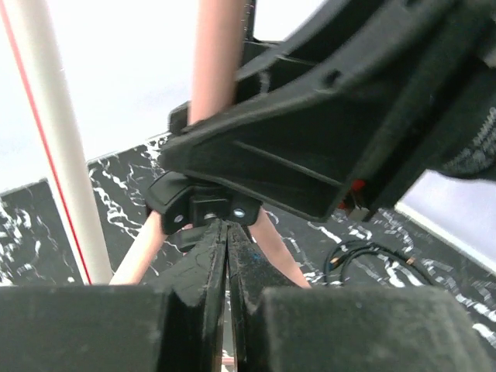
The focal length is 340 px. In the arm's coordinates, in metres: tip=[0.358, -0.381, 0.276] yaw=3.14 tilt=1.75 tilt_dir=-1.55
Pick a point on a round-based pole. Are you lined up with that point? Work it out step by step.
Round-based pole: at (19, 26)
Where the gripper would land, going straight down: below the picture
Offset right in the picture ≈ -0.099 m
Offset up in the picture ≈ 0.053 m
Picture right, in the arm's axes = (cos(yaw), sin(yaw)) = (cos(3.14), sin(3.14)) = (-1.000, 0.002)
Picture up, in the arm's axes = (-sin(yaw), cos(yaw)) = (-0.002, -1.000)
Move = offset right × picture right + offset up × picture up = -0.099 × (-1.000, 0.002) + 0.053 × (-0.002, -1.000) = (0.099, -0.053) m
Target = tip + move = (0.358, -0.381) + (0.099, -0.053) = (0.457, -0.434) m
Length of the move = √(0.099² + (-0.053)²) = 0.112 m
Lined up (within 0.02 m)? 0.112 ≥ 0.02, so no
